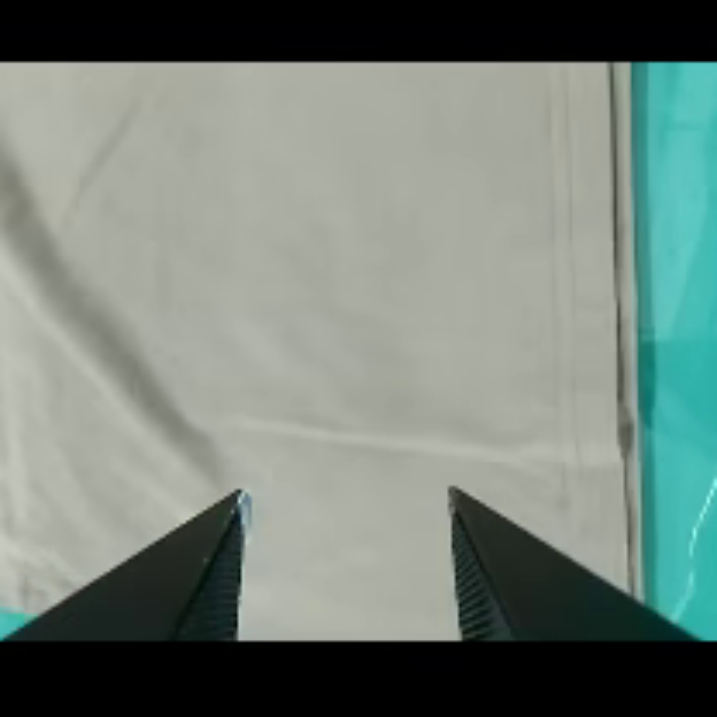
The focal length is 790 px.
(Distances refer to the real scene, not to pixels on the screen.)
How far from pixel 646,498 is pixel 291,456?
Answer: Approx. 14.3 centimetres
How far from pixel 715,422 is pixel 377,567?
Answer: Approx. 14.3 centimetres
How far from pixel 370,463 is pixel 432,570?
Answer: Approx. 5.1 centimetres
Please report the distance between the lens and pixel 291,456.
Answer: Approx. 34.3 centimetres
